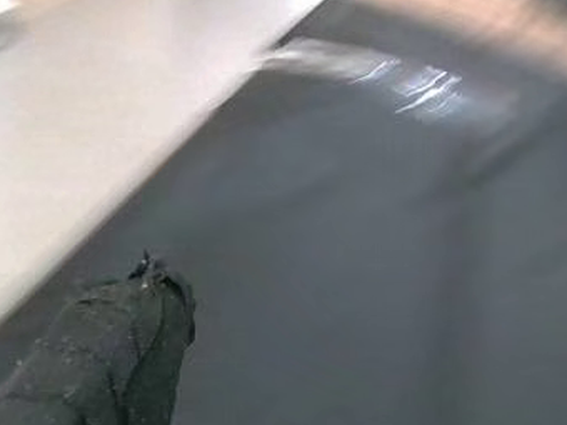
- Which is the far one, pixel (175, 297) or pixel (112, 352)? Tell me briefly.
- Out of pixel (175, 297) and pixel (112, 352), the one further from the camera is pixel (175, 297).
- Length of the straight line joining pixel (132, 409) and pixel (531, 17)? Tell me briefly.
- Between pixel (132, 409) and pixel (531, 17), the distance is 975 millimetres.
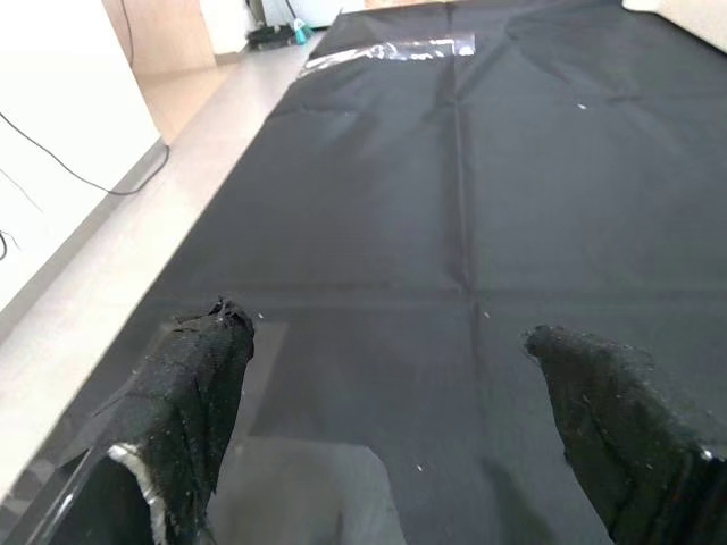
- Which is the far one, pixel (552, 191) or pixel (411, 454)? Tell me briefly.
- Out of pixel (552, 191) and pixel (411, 454), the one further from the camera is pixel (552, 191).
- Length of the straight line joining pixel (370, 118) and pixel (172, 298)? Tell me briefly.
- Between pixel (370, 118) and pixel (172, 298), the distance is 210 millimetres.
